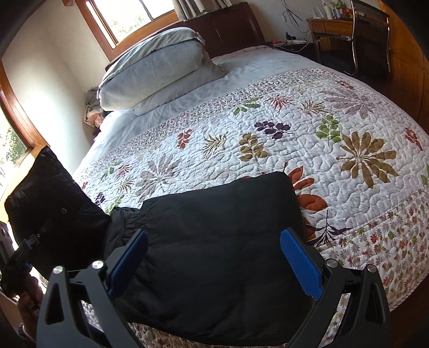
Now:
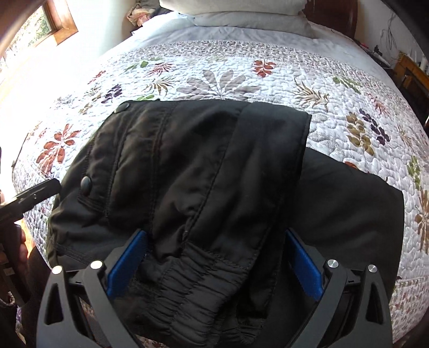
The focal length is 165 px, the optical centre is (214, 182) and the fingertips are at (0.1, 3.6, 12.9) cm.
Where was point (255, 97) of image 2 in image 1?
[178, 169]
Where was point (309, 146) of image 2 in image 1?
[208, 187]
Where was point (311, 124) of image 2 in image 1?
[210, 169]
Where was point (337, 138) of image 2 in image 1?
[231, 165]
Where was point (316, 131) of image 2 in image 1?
[214, 171]
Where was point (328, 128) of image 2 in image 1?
[223, 163]
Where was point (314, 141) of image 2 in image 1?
[213, 179]
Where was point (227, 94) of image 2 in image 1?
[163, 176]
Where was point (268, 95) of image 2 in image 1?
[186, 162]
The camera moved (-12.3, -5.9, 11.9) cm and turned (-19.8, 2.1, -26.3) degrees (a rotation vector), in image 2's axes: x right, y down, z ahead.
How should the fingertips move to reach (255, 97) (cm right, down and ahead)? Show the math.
Match in image 1: (178, 169)
Lens distortion: too large to triangulate
Depth ≈ 25.5 cm
Right of the camera ≈ 7.2 cm
Down from the camera ≈ -14.8 cm
From the fingertips = (right, down, depth) - fingertips = (7.2, -14.8, 25.5) - (0.1, 3.6, 12.9) = (7.1, -18.4, 12.6) cm
Between the fingers? no
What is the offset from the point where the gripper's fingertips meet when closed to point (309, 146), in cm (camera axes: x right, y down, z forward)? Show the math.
Match in image 1: (208, 187)
Lens distortion: too large to triangulate
Depth ≈ 18.7 cm
Right of the camera ≈ 12.4 cm
Down from the camera ≈ -4.6 cm
From the fingertips = (right, down, depth) - fingertips = (12.4, -4.6, 18.7) - (0.1, 3.6, 12.9) = (12.3, -8.2, 5.8) cm
Between the fingers? no
